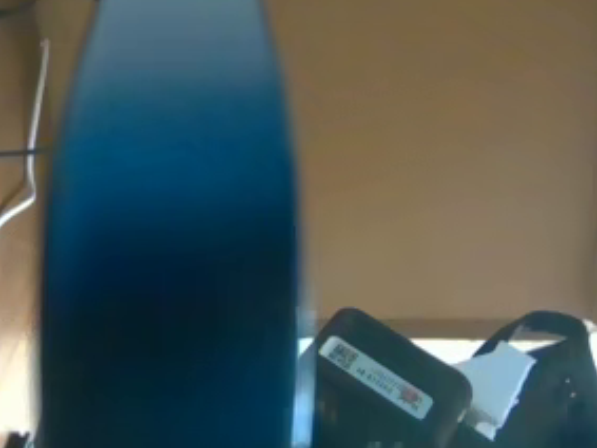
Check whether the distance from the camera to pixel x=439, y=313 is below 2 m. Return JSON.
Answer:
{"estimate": true}
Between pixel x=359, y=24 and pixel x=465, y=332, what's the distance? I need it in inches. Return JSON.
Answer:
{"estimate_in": 19}
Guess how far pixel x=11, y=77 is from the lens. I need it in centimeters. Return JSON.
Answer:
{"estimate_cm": 77}
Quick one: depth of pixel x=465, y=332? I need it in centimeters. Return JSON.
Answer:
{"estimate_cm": 108}
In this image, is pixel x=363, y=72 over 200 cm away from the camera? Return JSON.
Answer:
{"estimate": false}
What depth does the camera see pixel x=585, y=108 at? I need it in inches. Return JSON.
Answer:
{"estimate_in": 37}
